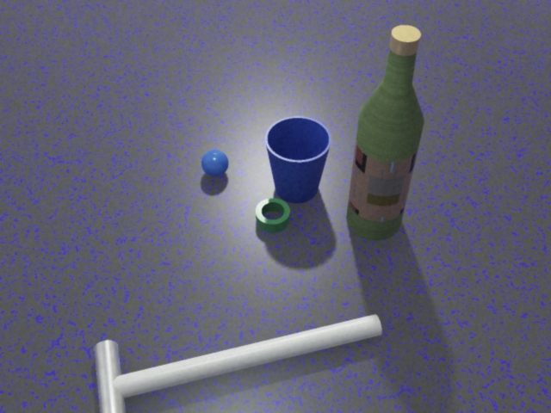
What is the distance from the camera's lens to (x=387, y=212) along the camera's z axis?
82.7 cm

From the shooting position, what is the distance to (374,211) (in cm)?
82.5

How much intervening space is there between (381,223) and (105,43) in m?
0.636

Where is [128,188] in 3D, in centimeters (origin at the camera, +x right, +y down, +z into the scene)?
(-21.3, -2.6, 93.3)

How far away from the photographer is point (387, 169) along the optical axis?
2.508ft

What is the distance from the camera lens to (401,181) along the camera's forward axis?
0.789 m

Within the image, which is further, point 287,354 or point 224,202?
point 224,202

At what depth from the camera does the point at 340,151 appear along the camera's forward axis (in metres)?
0.981

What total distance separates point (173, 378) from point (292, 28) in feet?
2.362

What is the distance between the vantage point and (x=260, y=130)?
1013mm

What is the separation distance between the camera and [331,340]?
0.748m

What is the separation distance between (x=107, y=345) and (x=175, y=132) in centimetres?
39.0

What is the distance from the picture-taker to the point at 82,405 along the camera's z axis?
71.9cm

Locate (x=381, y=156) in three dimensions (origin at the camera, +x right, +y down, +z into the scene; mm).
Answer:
(124, -59, 751)

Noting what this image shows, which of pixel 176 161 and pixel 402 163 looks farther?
pixel 176 161

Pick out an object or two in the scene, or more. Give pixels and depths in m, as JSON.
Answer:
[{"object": "cup", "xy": [297, 145], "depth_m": 0.918}]

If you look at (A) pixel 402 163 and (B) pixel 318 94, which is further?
(B) pixel 318 94

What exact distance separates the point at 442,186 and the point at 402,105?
0.848 feet
